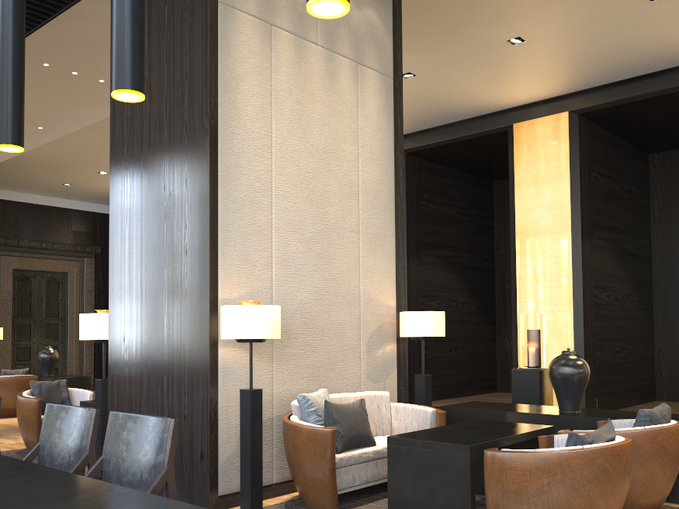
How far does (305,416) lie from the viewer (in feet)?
14.8

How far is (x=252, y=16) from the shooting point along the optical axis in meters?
5.00

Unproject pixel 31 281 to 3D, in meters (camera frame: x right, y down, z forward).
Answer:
(-7.00, 0.62, 15.70)

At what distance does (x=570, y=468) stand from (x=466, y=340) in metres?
9.44

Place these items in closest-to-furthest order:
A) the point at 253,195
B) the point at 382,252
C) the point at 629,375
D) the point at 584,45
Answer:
the point at 253,195 < the point at 382,252 < the point at 584,45 < the point at 629,375

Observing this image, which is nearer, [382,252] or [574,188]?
[382,252]

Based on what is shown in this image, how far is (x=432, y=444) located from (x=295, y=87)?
112 inches

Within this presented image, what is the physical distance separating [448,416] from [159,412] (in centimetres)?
237

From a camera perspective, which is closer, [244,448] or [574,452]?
[574,452]

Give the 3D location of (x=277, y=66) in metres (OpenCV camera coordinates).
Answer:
(-0.45, -1.37, 5.13)

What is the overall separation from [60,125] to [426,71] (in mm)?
5291

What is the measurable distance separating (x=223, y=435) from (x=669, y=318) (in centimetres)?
910

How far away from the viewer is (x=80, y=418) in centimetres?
303

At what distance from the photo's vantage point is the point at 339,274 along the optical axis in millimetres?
5432

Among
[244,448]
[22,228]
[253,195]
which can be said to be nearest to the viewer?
[244,448]

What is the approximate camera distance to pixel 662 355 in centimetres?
1116

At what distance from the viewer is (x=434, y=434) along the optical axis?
4122 millimetres

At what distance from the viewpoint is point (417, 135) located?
11285 mm

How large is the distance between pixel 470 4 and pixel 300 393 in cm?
432

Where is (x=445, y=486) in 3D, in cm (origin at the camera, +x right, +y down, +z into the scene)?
(59, 129, 375)

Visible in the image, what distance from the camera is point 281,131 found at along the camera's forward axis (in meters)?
5.10

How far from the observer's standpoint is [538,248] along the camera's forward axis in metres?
9.67
